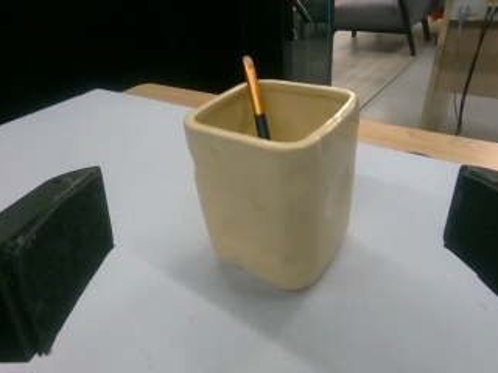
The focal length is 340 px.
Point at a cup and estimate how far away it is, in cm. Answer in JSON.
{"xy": [273, 182], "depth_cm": 17.0}
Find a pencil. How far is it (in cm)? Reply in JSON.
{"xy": [254, 92], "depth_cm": 23.0}
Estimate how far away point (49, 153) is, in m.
0.43
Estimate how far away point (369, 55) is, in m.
3.09
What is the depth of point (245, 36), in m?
1.41
